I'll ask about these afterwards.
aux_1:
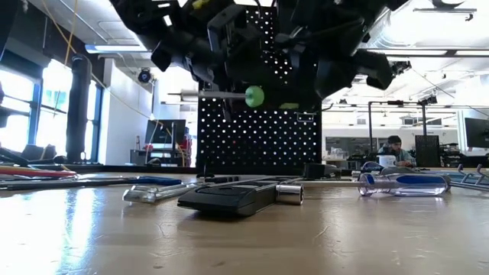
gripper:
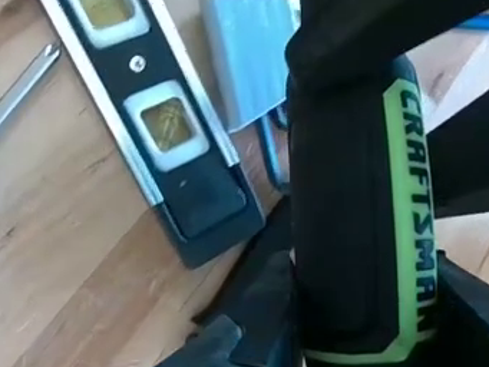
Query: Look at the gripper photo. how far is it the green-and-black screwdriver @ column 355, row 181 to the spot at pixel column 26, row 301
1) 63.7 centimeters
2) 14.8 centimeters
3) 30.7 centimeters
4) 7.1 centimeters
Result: 2
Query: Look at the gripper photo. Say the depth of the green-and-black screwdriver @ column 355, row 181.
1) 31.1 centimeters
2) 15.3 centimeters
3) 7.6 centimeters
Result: 3
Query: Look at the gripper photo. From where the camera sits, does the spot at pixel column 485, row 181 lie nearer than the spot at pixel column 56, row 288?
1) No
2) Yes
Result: 2
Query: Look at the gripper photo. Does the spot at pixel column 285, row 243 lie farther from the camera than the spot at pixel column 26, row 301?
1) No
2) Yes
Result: 2
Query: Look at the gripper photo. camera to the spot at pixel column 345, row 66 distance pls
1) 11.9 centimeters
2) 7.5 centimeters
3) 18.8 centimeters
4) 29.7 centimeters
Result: 2
